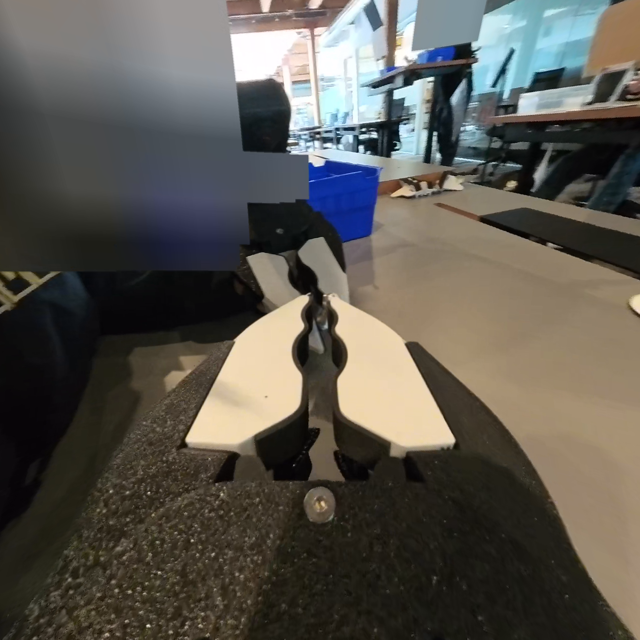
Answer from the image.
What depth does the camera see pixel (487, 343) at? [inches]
about 9.1 in
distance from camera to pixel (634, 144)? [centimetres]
about 117.5 cm
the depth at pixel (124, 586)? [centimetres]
about 4.0 cm
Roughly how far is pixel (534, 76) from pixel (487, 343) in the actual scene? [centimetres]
about 503.4 cm
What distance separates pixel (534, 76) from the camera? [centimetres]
about 334.2 cm
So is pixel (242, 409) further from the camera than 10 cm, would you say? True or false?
false
